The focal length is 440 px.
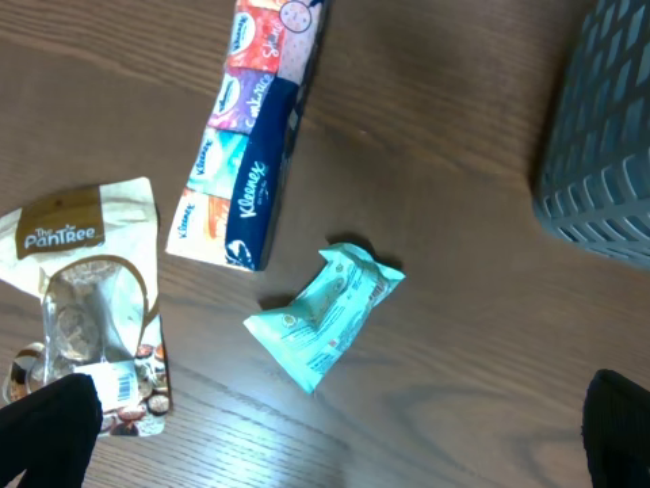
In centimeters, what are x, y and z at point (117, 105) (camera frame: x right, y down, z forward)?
(-19.8, -13.2, 40.8)

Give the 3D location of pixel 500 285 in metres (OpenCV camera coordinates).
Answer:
(0.156, 0.037, 0.399)

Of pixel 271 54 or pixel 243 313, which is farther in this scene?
pixel 243 313

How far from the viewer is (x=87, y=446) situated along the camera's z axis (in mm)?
96

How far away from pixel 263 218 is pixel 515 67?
27.8cm

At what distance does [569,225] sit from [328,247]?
0.605 ft

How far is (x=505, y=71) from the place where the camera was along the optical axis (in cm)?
41.7

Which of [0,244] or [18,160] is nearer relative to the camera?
[0,244]

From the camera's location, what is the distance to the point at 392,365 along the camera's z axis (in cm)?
39.1

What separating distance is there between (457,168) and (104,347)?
1.144 ft

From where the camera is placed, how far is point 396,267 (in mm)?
399

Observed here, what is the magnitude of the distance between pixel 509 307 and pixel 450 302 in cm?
5.3

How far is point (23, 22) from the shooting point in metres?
0.414

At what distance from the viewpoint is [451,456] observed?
0.385 m

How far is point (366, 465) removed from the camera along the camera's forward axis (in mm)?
383

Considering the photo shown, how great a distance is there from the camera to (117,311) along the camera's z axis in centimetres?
38.0

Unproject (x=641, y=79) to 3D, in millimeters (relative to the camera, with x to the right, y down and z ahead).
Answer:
(172, -90, 245)

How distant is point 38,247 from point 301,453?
0.281 metres

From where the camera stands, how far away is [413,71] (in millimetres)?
416

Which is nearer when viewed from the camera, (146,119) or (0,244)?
(0,244)

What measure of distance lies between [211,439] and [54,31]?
414mm
